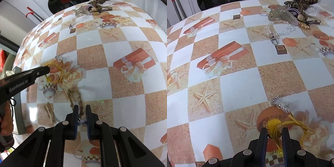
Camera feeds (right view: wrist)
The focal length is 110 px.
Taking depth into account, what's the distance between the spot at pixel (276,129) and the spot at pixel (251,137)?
4.2 cm

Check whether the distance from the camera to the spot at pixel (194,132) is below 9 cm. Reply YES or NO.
NO

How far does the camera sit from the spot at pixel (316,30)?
24.7 cm

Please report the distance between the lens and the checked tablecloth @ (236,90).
17.4 cm

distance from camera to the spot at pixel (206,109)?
16.4 cm

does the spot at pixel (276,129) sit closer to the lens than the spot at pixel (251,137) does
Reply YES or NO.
YES

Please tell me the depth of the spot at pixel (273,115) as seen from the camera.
15.1 cm

